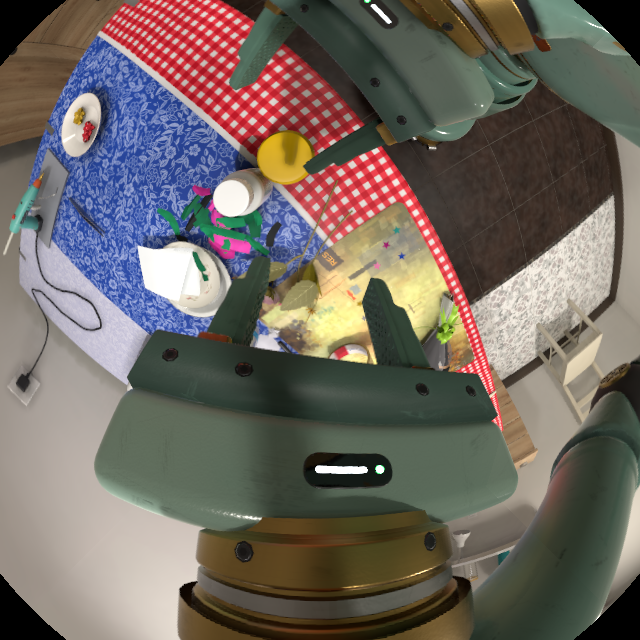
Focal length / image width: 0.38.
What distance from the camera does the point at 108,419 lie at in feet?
1.616

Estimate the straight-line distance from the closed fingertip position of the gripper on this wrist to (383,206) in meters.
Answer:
0.221

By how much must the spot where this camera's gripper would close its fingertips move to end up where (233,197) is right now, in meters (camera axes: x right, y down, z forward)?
(-0.081, -0.092, 0.053)

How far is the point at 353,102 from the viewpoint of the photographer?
71.1cm

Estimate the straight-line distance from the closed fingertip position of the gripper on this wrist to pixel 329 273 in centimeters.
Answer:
22.1

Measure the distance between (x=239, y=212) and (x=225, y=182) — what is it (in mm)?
33

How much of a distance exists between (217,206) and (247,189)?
35 millimetres

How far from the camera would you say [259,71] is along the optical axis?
0.104m

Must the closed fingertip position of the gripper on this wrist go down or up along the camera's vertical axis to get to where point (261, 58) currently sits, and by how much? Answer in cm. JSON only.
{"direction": "up", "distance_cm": 14.0}

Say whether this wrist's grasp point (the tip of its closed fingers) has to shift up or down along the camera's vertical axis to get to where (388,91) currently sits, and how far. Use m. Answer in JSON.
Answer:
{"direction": "up", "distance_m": 0.070}

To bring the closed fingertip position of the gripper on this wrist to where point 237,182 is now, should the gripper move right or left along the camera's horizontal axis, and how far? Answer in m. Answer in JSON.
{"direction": "left", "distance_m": 0.076}

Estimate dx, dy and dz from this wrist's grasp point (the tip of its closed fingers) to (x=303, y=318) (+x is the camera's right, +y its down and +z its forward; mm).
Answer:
(-27, 22, 267)

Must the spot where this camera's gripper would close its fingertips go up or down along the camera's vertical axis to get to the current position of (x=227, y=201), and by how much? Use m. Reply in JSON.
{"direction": "up", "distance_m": 0.089}

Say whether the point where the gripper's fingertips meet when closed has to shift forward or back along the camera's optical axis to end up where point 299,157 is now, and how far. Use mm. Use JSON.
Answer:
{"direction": "forward", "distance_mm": 60}

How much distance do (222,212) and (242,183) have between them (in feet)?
0.116

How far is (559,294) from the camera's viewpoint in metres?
1.266

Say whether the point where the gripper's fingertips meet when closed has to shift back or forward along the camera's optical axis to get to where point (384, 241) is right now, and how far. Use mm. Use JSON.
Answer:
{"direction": "forward", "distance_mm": 184}

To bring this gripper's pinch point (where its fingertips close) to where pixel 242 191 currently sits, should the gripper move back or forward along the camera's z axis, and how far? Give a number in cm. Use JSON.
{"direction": "forward", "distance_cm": 5.0}

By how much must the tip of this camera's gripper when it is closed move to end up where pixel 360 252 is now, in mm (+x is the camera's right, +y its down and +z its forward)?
(60, -74, 195)

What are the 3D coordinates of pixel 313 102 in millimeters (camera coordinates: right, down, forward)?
(-8, -266, 218)
